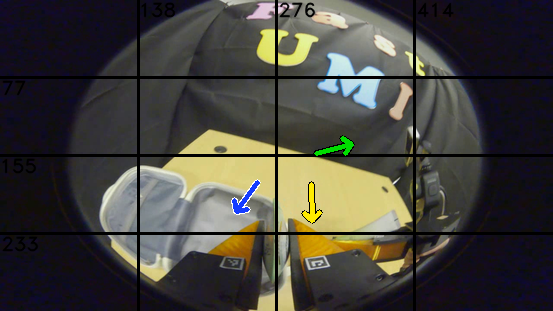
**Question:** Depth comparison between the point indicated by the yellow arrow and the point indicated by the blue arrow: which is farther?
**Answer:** The farther one is the point indicated by the yellow arrow.

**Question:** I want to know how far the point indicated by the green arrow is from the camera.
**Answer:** It's roughly 31.7 inches from the lens.

